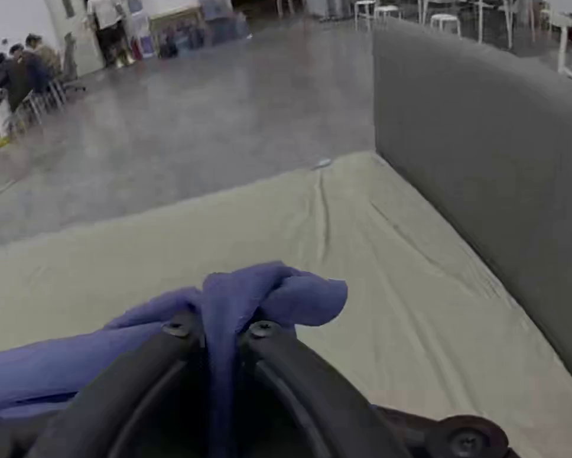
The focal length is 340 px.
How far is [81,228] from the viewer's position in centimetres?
114.5

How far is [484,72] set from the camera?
0.618 m

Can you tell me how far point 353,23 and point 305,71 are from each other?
97.45 inches

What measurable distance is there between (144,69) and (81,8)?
1.948 m

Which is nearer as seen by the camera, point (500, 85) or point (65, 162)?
point (500, 85)

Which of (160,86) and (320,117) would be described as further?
(160,86)

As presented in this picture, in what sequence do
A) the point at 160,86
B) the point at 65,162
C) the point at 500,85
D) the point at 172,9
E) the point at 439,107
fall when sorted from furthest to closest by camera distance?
the point at 172,9
the point at 160,86
the point at 65,162
the point at 439,107
the point at 500,85

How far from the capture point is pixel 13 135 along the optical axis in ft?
11.480

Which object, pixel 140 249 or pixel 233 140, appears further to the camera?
pixel 233 140

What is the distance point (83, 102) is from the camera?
4.017 m

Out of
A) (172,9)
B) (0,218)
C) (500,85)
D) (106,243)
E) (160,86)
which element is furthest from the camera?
(172,9)

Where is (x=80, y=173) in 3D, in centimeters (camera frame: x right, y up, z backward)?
(-175.4, 42.9, -247.1)

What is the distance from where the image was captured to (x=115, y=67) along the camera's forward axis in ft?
17.396

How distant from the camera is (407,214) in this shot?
3.354 ft

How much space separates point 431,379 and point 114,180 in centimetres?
242.1

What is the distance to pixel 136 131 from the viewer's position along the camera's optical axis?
293.7cm

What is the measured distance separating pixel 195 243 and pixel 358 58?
3.593 metres

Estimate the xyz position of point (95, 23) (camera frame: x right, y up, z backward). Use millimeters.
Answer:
(-3406, 3706, -4603)

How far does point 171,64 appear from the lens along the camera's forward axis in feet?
15.439

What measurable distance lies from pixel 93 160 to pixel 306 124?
1928 millimetres

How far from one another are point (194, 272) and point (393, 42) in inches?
35.86

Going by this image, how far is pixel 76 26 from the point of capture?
4578mm

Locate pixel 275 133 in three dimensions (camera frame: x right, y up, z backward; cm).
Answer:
(-7.5, 74.8, -256.9)
